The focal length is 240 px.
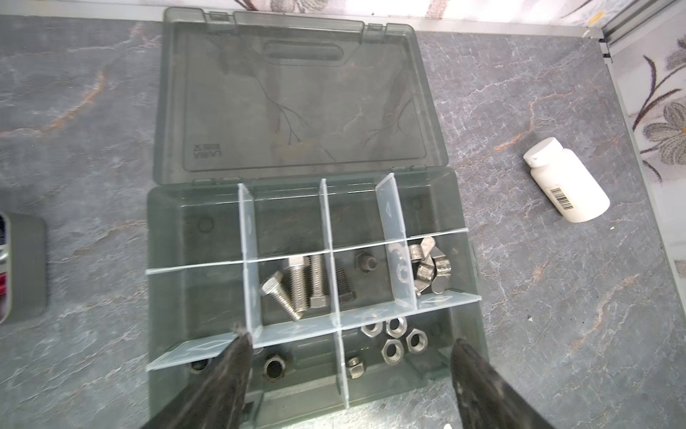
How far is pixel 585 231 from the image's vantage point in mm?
346

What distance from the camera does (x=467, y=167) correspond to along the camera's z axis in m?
0.32

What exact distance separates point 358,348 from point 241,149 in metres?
0.24

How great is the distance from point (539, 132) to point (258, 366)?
1.519 feet

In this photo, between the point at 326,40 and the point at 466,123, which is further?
the point at 466,123

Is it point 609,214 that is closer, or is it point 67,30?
point 67,30

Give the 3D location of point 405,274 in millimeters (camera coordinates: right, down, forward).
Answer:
(54, 55, 230)

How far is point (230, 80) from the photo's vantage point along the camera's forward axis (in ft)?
0.88

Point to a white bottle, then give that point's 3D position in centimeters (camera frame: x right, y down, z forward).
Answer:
(565, 186), at (27.4, -3.1, 30.2)

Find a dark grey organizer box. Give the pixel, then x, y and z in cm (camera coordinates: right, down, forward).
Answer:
(166,297), at (-16.4, 7.2, 21.5)

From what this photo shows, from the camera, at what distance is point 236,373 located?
8.6cm

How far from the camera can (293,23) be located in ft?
0.96

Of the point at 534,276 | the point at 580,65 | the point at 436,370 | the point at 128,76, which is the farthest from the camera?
the point at 580,65

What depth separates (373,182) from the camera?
262 millimetres

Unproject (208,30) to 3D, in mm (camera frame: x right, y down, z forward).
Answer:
(-159, -192, 271)

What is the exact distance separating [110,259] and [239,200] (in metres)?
0.14

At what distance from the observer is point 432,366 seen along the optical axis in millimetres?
237

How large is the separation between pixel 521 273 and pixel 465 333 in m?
0.13

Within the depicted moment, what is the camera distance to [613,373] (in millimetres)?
321
